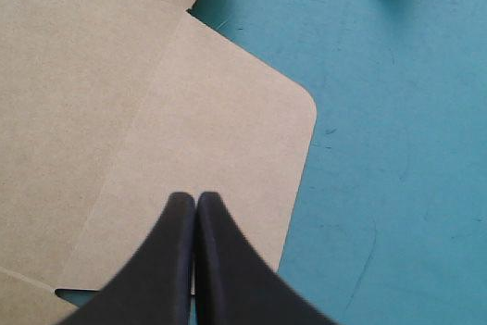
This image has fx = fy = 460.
Operator: What lateral correction lines the TCP up with the box near (33, 89)?
Robot: 96 mm to the left.
Operator: How far past the fingertips, in the pointing direction, is the box near (33, 89)?
Robot: 159 mm.
